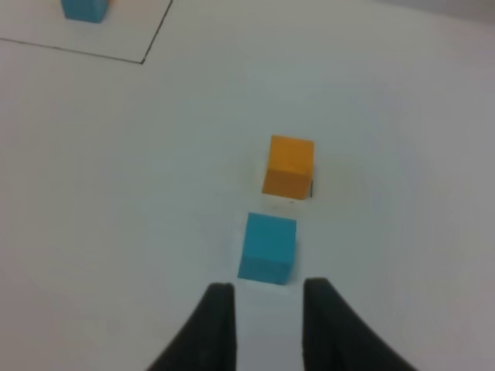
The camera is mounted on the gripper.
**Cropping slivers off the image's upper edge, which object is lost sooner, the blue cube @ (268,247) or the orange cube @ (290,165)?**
the orange cube

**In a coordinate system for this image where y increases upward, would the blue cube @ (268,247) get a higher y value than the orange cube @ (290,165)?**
no

